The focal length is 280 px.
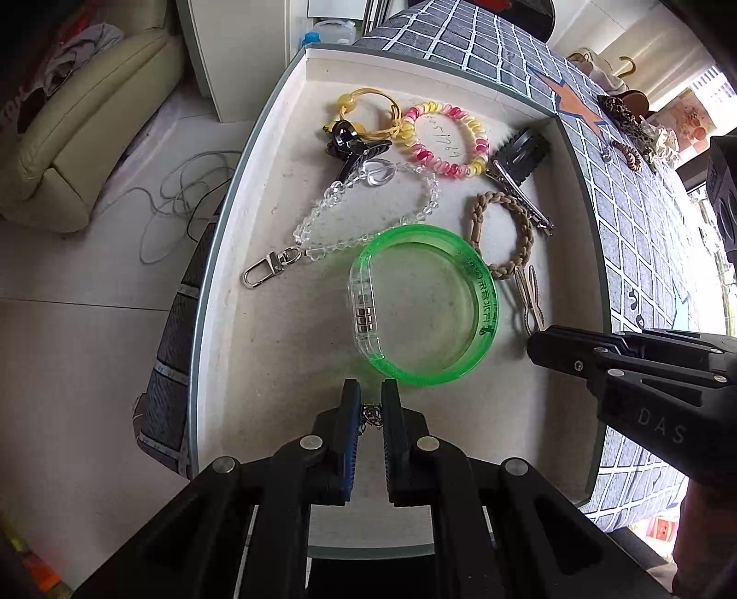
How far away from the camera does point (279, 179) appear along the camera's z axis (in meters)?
0.14

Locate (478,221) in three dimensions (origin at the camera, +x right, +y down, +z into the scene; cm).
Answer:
(6.2, -5.4, 15.2)

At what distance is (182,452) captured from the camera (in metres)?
0.11

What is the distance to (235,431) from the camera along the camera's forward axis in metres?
0.12

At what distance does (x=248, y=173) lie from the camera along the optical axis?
115mm

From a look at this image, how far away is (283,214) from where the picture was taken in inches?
5.53

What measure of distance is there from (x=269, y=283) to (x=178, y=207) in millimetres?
818

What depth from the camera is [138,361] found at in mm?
592

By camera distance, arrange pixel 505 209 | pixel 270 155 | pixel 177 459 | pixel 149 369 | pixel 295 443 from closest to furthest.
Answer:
pixel 295 443 → pixel 177 459 → pixel 270 155 → pixel 505 209 → pixel 149 369

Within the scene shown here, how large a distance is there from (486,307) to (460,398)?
50 mm

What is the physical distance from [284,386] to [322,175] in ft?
0.38

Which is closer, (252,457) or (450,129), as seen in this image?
(252,457)

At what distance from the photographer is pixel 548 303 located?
15.7 centimetres

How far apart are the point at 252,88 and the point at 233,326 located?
3.000 ft

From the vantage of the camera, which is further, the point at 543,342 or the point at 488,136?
the point at 488,136

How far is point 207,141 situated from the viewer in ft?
2.36

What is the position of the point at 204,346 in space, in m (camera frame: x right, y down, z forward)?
(-0.067, 0.013, 0.099)
